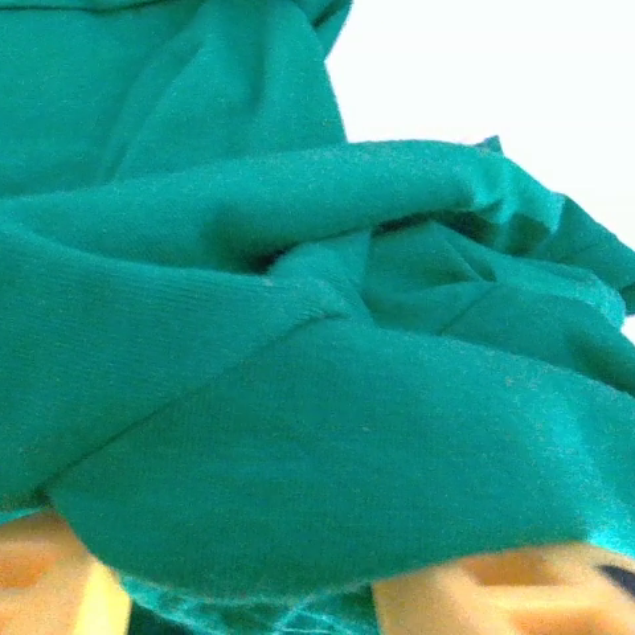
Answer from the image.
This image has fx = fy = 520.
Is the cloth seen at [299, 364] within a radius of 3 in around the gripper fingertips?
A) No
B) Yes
B
